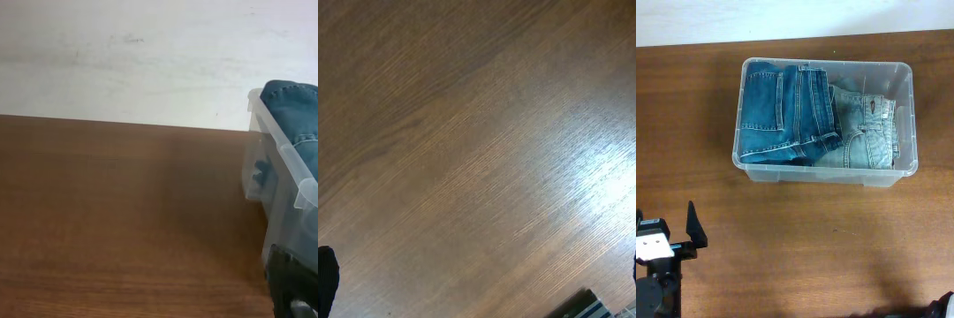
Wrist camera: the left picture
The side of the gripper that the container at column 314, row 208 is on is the right.
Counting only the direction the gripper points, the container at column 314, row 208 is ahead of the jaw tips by 10 cm.
